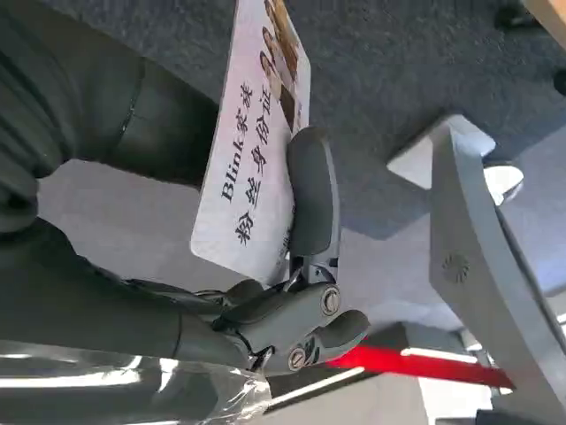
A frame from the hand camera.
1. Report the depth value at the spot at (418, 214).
182.3 centimetres
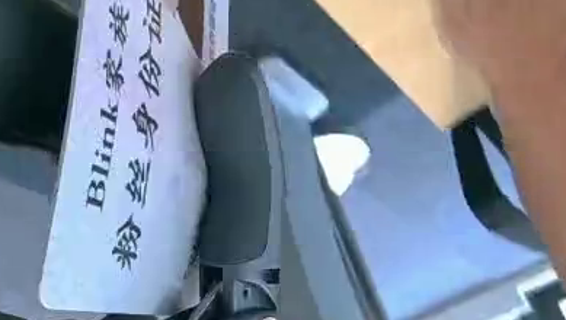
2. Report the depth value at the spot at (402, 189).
228.5 centimetres
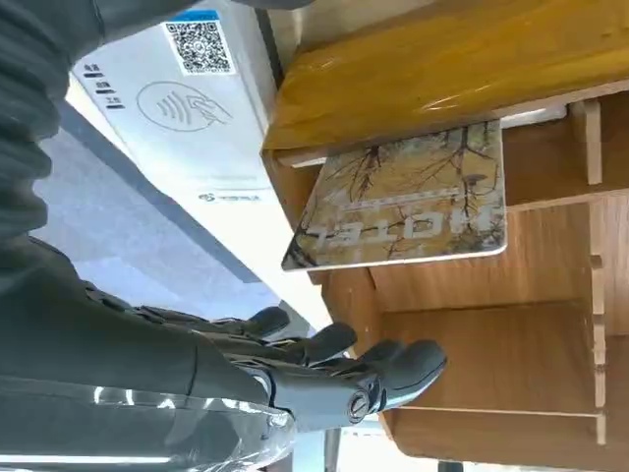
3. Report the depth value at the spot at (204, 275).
221.7 centimetres
